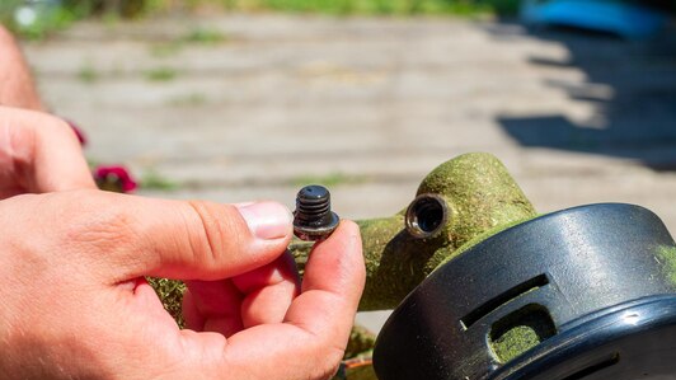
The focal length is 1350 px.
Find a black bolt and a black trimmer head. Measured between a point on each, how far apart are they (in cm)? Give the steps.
Black bolt: at (314, 214), depth ≈ 40.5 cm
Black trimmer head: at (552, 361), depth ≈ 36.5 cm
Gap across the image ≈ 7.9 cm
Depth gap = 40.5 - 36.5 = 4.0 cm
Straight-line distance = sqrt(gap across the image^2 + depth gap^2) = sqrt(7.9^2 + 4.0^2) = 8.9 cm
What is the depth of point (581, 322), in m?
0.370
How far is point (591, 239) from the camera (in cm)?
38.7
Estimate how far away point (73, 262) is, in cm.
35.8
